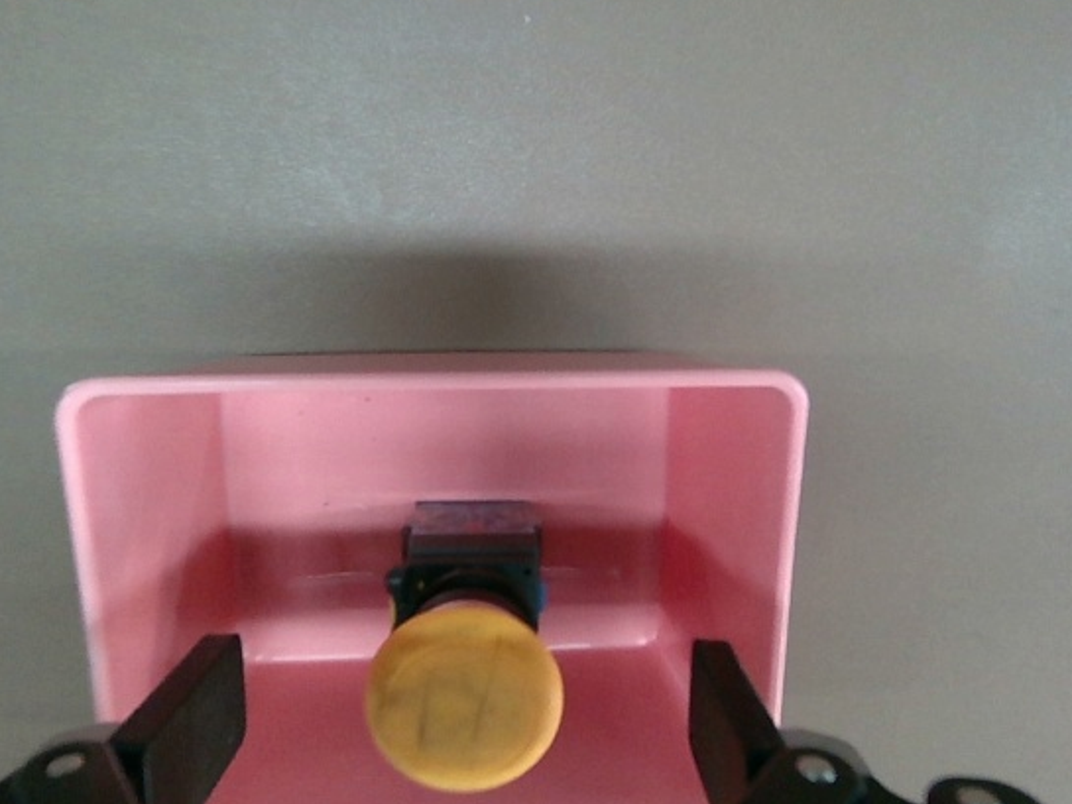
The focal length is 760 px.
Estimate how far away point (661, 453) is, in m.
0.229
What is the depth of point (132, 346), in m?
0.210
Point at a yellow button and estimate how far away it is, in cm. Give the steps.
Position in the image: (465, 689)
Edges: (366, 697), (561, 697)
Size in pixels = 561 − 366 = 195 px
Actual size ≈ 3.8 cm
Depth = focal length × actual size ÷ size in pixels = 760 × 3.8 ÷ 195 = 14.8 cm
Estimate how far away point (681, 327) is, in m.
0.224
